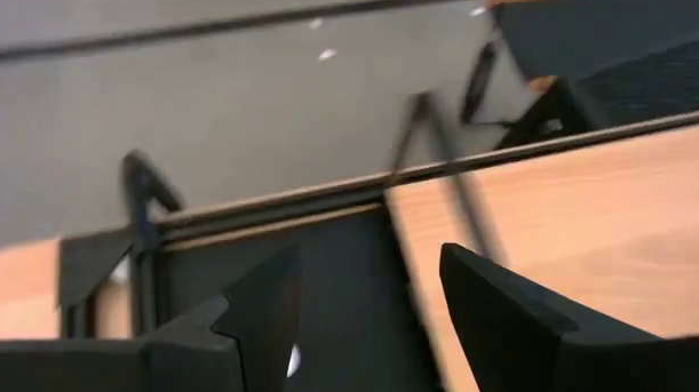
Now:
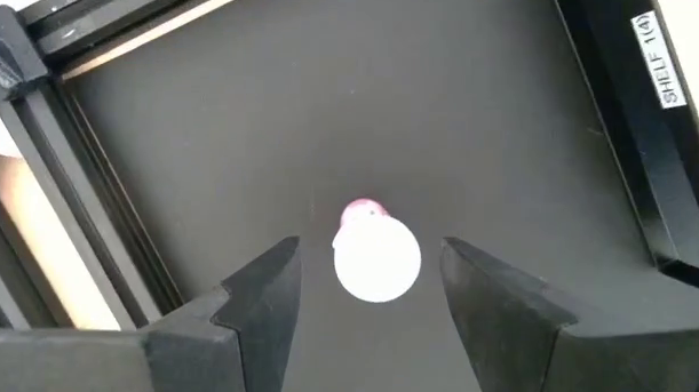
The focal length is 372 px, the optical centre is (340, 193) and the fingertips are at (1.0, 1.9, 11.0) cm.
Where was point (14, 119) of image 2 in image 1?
[134, 265]
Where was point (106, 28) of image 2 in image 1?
[195, 234]
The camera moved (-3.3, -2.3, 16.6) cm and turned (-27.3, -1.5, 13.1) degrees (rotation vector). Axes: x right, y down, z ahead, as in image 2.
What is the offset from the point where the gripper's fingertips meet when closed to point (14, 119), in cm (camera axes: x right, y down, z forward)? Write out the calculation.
In image 1: (134, 265)
Lens distortion: small
Corrected for the turn = (134, 265) rotated by (27.3, 1.5, -13.1) degrees = (149, 130)
Parallax in x = 149 - 14 = 135 px
Pixels from centre = 149 - 340 = -191 px
Depth = (focal length * move right - pixels from centre * move ahead) / parallax = (372 * (-3.3) - (-191) * 16.6) / 135 = (-1227.6 - (-3170.6)) / 135 = 1943 / 135 = 14.4 cm
Right of the camera: about -12.8 cm
Down from the camera: about -2.9 cm
Offset = (right, down, depth) - fingertips = (-12.8, -2.9, 14.4) - (1.0, 1.9, 11.0) = (-13.8, -4.8, 3.4) cm
Is that point where the fingertips would close? no
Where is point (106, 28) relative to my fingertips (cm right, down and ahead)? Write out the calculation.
In image 1: (195, 234)
Lens distortion: small
Corrected for the turn = (195, 234) rotated by (27.3, 1.5, -13.1) degrees = (193, 86)
Parallax in x = 193 - 106 = 87 px
Pixels from centre = 193 - 340 = -147 px
Depth = (focal length * move right - pixels from centre * move ahead) / parallax = (372 * (-3.3) - (-147) * 16.6) / 87 = (-1227.6 - (-2440.2)) / 87 = 1212.6 / 87 = 13.9 cm
Right of the camera: about -8.9 cm
Down from the camera: about -6.3 cm
Offset = (right, down, depth) - fingertips = (-8.9, -6.3, 13.9) - (1.0, 1.9, 11.0) = (-9.9, -8.2, 2.9) cm
Is that point where the fingertips would close? no
